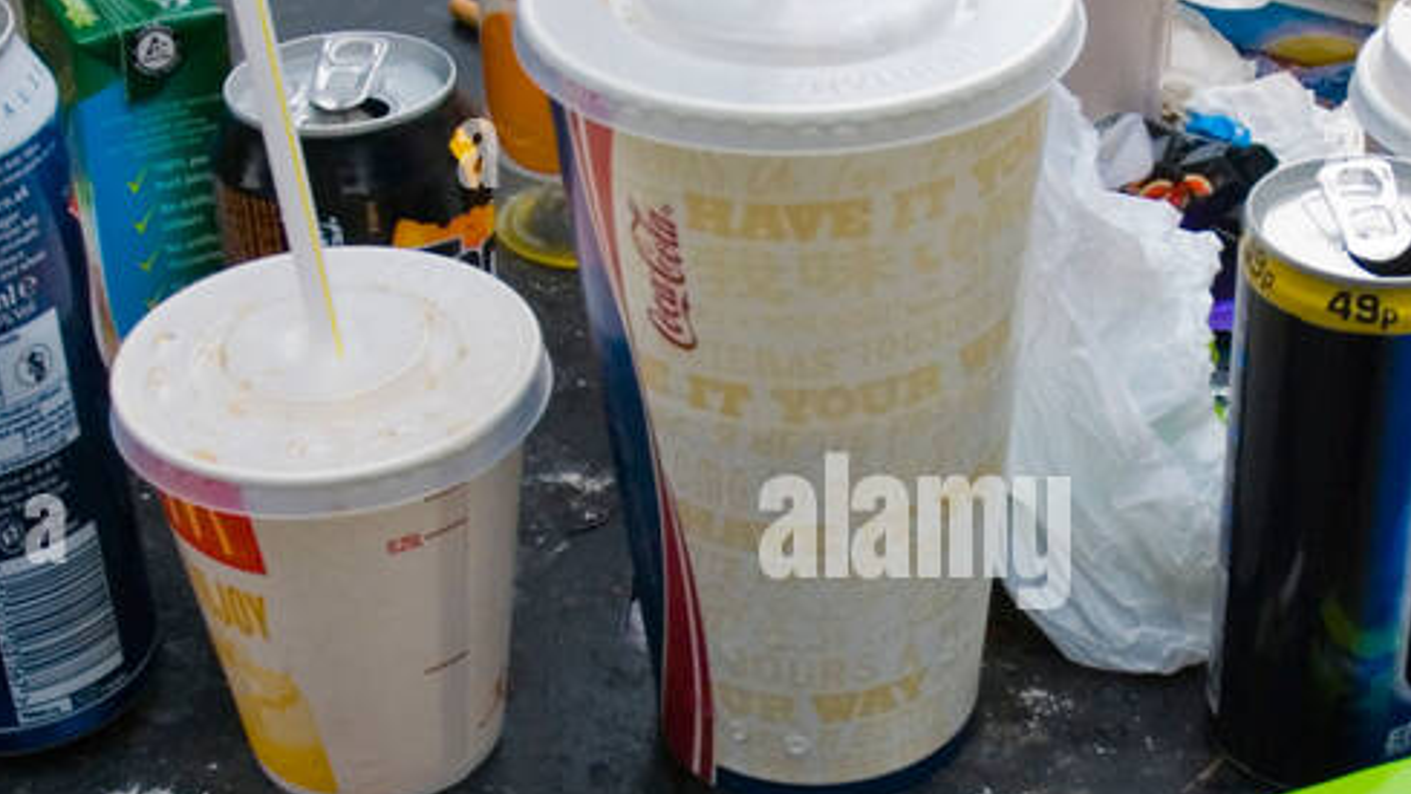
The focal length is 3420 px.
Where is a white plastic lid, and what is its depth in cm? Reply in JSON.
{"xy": [800, 33], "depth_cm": 65.3}
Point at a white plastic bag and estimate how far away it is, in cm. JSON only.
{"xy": [1112, 417], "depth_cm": 76.8}
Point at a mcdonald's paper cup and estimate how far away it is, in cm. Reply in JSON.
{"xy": [803, 301], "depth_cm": 65.8}
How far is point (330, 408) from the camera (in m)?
0.693
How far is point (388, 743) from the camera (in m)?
0.724
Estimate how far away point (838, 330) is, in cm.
66.2
